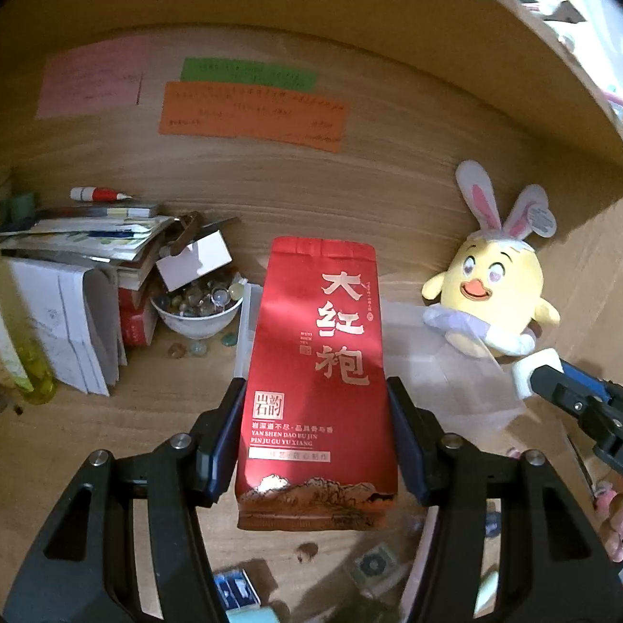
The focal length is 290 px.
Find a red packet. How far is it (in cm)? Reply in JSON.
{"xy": [318, 464], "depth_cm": 8.6}
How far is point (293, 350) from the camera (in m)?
0.114
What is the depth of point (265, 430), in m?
0.091
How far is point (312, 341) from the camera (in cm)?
11.7
